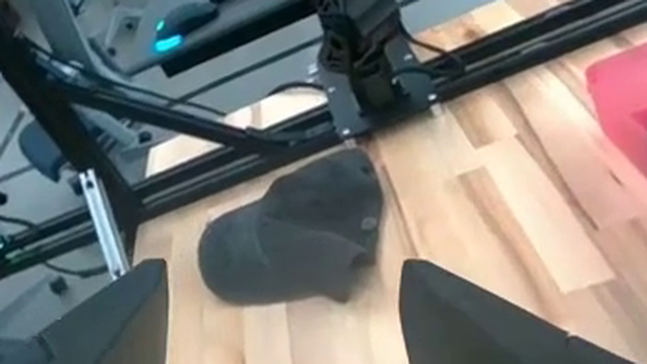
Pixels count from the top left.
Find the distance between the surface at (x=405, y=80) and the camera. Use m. About 0.765 m from the camera.
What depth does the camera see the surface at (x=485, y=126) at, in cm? Approximately 69.2 cm.
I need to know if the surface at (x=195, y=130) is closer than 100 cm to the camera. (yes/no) yes
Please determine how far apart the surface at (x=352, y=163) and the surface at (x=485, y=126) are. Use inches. 6.1 in or so.
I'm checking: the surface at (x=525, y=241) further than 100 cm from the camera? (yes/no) no
